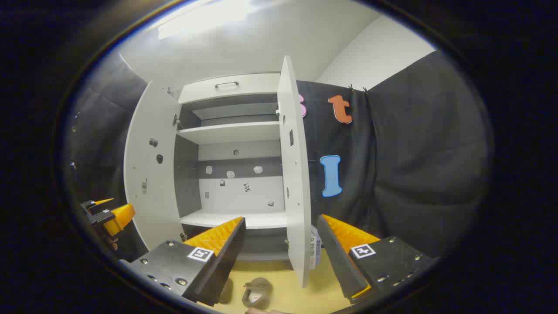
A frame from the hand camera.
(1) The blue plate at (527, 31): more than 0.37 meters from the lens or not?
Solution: I can't find the blue plate in this picture.
